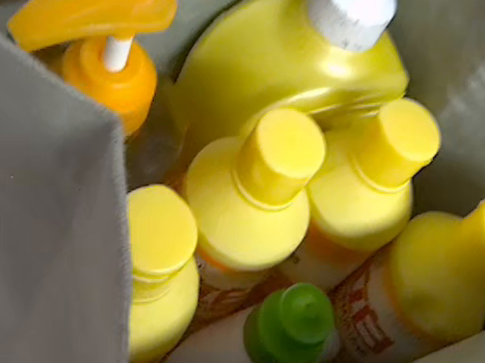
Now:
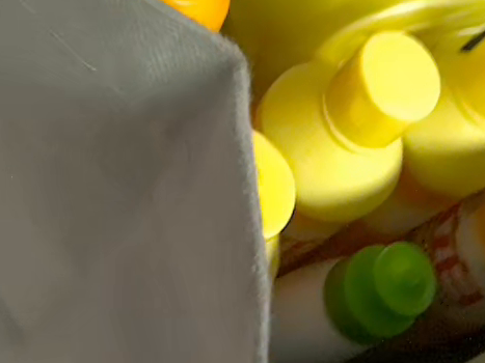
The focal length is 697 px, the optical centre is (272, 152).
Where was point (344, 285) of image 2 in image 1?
[258, 323]
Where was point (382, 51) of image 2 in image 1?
[275, 122]
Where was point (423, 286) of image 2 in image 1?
[320, 320]
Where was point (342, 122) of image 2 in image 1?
[247, 183]
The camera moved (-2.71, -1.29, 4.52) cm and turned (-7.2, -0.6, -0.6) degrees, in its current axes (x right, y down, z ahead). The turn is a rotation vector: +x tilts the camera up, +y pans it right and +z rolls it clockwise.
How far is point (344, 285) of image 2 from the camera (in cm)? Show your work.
Match in image 1: (258, 323)
Lens distortion: small, but non-square pixels can throw off triangulation
Estimated depth ≈ 24.0 cm
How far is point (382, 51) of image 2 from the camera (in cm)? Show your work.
Match in image 1: (275, 122)
Lens distortion: small, but non-square pixels can throw off triangulation
Estimated depth ≈ 20.7 cm
